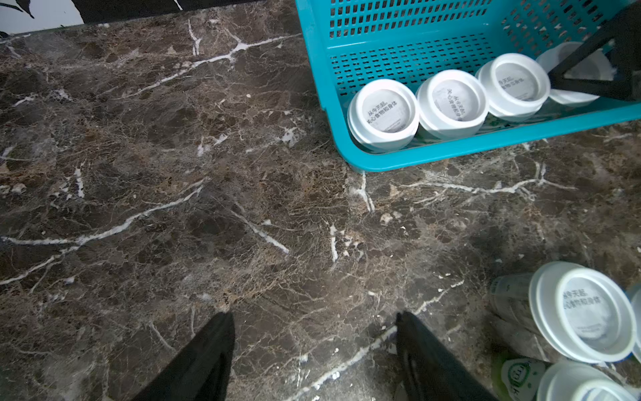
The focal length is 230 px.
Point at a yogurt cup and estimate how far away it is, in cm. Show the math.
Position in the image: (515, 81)
Endpoints: (503, 54), (528, 118)
Span in pixels = √((528 − 503)² + (118 − 54)²) = 69 px
True span ≈ 7.0 cm
Distance = focal length × true span ÷ span in pixels = 230 × 7.0 ÷ 69 = 23.3 cm
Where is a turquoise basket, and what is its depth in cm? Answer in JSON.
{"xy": [401, 40], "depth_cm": 34.8}
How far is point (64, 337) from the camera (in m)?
0.23
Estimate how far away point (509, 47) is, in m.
0.34
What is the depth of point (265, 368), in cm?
22.8
